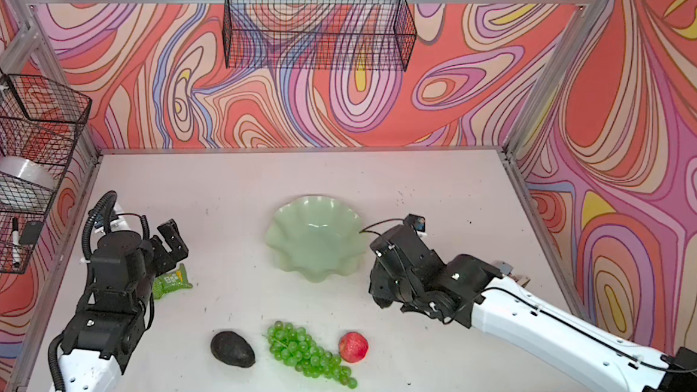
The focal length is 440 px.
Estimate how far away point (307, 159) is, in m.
1.28
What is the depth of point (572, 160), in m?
1.03
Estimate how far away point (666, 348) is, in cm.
77.3
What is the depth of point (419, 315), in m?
0.93
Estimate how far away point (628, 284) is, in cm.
86.0
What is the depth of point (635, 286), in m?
0.84
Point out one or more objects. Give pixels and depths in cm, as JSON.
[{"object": "red apple", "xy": [353, 346], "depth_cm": 83.4}, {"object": "green grape bunch", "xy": [291, 344], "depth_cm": 82.7}]
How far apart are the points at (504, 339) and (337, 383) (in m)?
0.39
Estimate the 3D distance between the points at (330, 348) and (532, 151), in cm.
79.1
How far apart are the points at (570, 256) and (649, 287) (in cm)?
23.6
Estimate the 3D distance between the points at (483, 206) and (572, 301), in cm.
28.9
